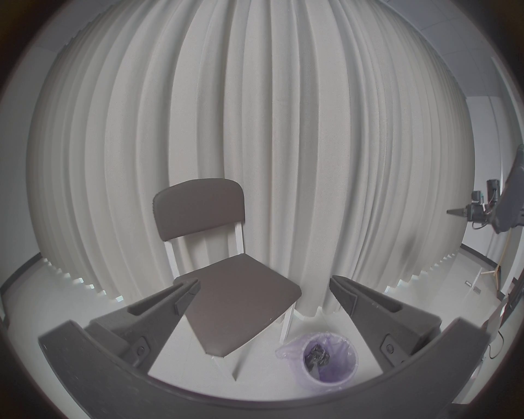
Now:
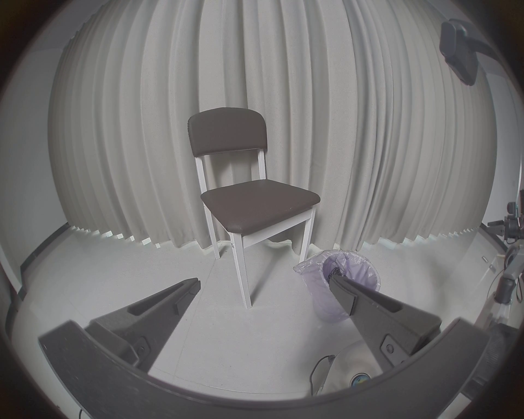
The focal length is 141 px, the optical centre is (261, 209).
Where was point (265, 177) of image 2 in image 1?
[243, 250]
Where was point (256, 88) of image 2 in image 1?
[234, 151]
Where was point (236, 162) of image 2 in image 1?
[211, 236]
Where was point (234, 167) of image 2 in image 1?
[209, 242]
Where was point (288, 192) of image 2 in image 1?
[268, 287]
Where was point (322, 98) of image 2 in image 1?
[309, 170]
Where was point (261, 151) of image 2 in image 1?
[238, 224]
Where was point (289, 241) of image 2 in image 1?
hidden
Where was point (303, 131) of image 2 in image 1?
[285, 211]
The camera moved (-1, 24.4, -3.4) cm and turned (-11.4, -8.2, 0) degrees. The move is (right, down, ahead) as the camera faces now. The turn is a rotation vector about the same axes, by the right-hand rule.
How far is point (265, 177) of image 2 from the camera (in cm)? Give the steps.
In image 1: (243, 250)
Lens distortion: small
Corrected for the turn = (243, 250) rotated by (11.4, 8.2, 0) degrees = (264, 221)
Parallax in y = 221 - 177 = 44 px
Pixels from centre = 221 - 209 = 12 px
Depth = (focal length × move down - pixels from centre × move ahead) / parallax = (141 × 24.4 - 12 × (-3.4)) / 44 = (3440.4 - (-40.8)) / 44 = 3481.2 / 44 = 79.1 cm
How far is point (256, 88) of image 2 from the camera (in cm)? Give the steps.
In image 1: (234, 151)
Lens distortion: too large to triangulate
Depth ≈ 57.8 cm
